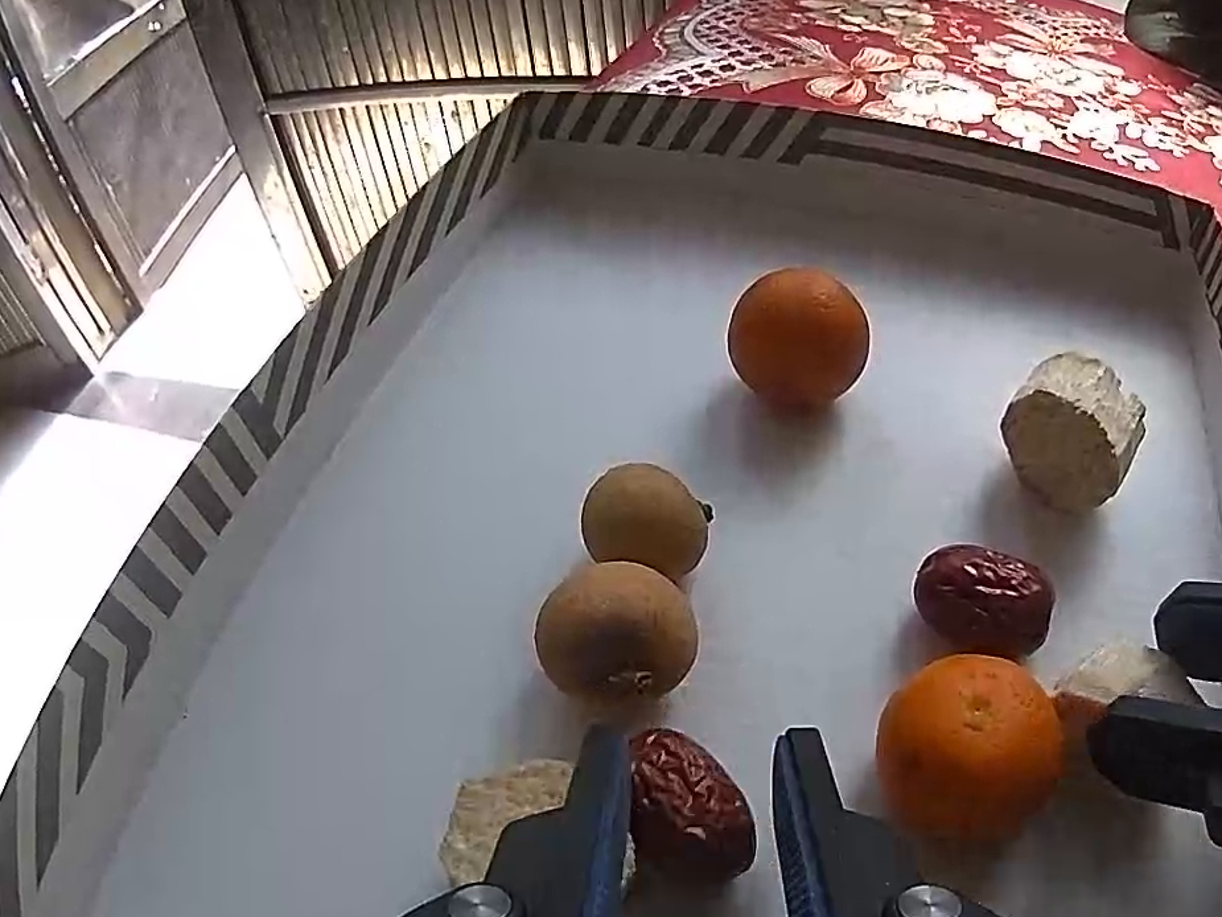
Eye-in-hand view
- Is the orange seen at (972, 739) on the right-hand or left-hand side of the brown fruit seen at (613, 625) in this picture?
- right
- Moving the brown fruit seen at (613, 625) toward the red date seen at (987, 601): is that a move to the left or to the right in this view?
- right
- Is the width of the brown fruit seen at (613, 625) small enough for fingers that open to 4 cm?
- yes
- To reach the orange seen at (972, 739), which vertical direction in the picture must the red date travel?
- down
